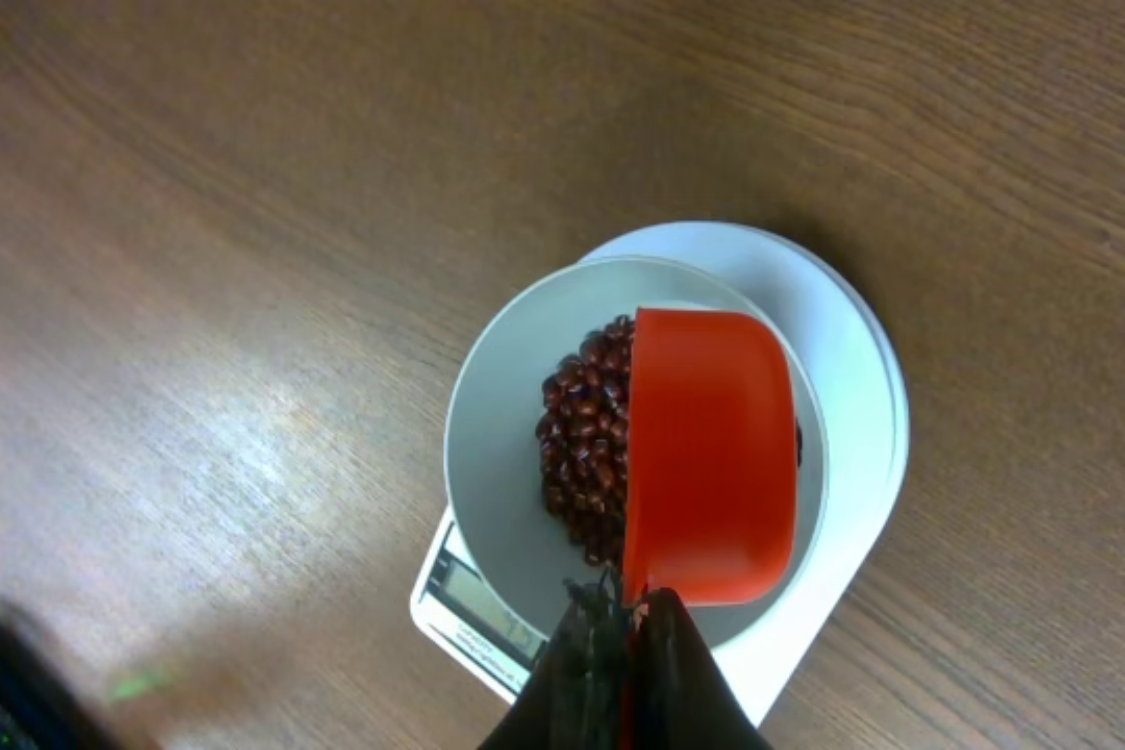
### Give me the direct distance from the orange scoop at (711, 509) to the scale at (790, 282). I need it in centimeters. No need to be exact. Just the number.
13

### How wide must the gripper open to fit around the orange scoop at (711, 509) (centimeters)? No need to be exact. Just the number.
3

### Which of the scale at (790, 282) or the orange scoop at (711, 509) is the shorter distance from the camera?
orange scoop

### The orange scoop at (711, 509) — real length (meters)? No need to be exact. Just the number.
0.05

